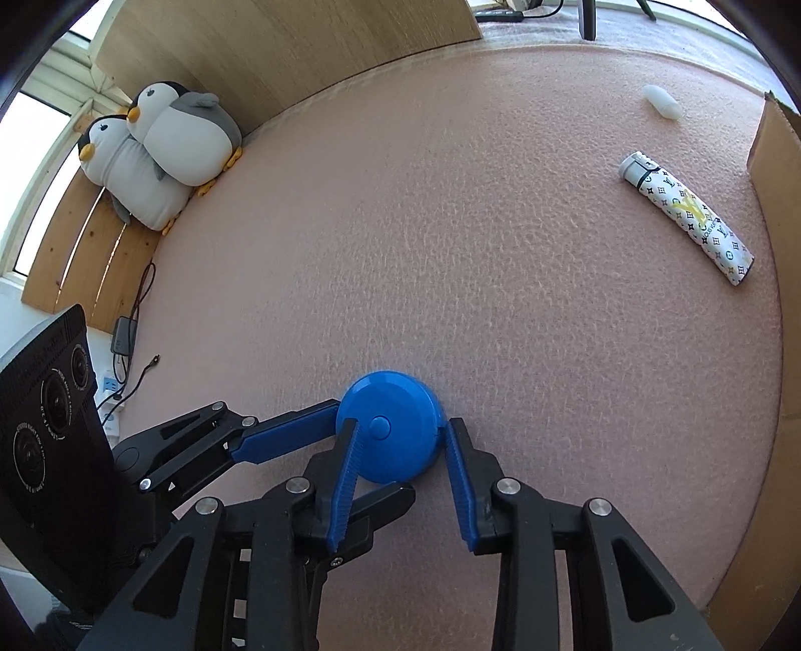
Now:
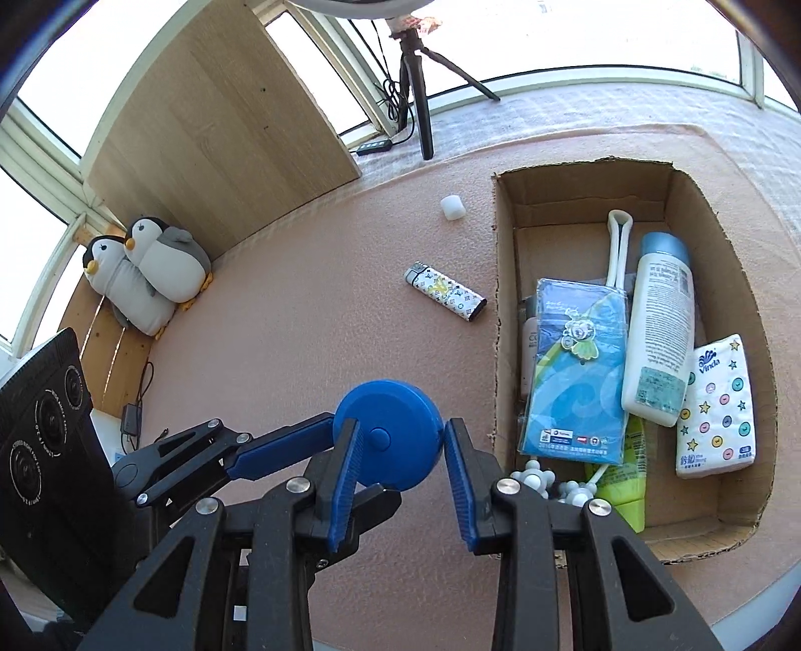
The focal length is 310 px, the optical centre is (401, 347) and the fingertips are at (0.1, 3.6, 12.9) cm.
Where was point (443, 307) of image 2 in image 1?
[694, 244]
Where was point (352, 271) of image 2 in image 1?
[502, 137]
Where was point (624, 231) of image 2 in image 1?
out of view
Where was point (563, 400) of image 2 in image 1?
out of view
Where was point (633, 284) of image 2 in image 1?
out of view
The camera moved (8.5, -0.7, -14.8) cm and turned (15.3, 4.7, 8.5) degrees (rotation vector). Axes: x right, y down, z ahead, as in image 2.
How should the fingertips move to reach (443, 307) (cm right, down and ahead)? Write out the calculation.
Same point in image 1: (694, 244)
Lens distortion: too large to triangulate
Depth ≈ 26.0 cm
Right of the camera = (x - centre x) · depth / focal length = (443 - 401) · 26.0 / 310 = 3.5 cm
Down from the camera = (y - centre y) · depth / focal length = (307 - 347) · 26.0 / 310 = -3.4 cm
From the fingertips = (right, down, depth) - fingertips = (3.5, -3.4, 26.0) - (0.1, 3.6, 12.9) = (3.4, -7.0, 13.1) cm
Between the fingers? no
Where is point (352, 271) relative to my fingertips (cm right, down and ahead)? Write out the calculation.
Same point in image 1: (502, 137)
Lens distortion: too large to triangulate
Depth ≈ 33.2 cm
Right of the camera ≈ -5.4 cm
Down from the camera ≈ -8.4 cm
From the fingertips = (right, down, depth) - fingertips = (-5.4, -8.4, 33.2) - (0.1, 3.6, 12.9) = (-5.5, -12.0, 20.3) cm
Between the fingers? no
